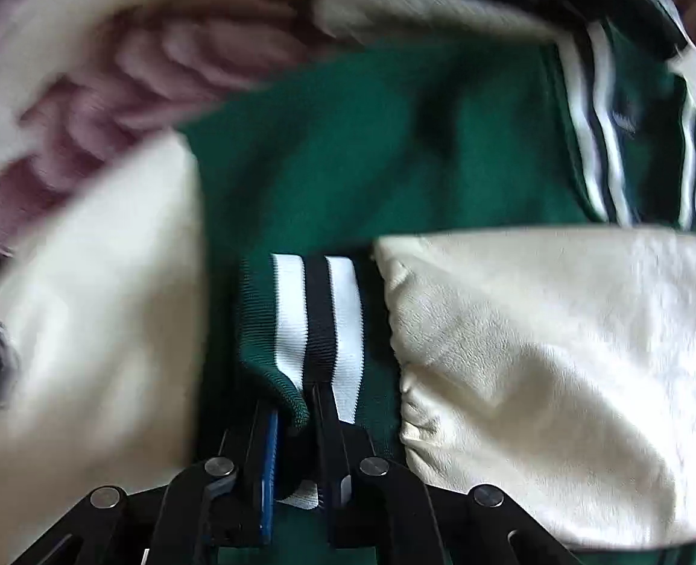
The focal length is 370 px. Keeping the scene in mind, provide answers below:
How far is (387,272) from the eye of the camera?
0.456ft

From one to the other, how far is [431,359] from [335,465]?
0.061 meters

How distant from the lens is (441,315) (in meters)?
0.129

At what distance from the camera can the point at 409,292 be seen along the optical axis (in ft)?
0.438

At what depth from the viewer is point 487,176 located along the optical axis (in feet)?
0.559

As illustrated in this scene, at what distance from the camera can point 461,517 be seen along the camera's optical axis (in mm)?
64

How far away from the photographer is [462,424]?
0.121 m

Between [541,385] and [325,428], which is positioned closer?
[325,428]

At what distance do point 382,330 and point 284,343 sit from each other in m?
0.037

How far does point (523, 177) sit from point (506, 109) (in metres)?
0.040

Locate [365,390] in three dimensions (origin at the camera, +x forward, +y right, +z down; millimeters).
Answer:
(124, 7, 36)

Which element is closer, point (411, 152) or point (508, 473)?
point (508, 473)

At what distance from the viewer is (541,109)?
0.181m

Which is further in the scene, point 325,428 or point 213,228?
point 213,228

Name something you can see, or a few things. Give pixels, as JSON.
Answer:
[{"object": "varsity jacket", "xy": [358, 155]}]

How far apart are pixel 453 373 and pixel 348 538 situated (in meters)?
0.074

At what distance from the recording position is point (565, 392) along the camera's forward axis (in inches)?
4.83

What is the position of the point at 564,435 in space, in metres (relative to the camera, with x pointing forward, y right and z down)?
(0.120, 0.087, 0.058)
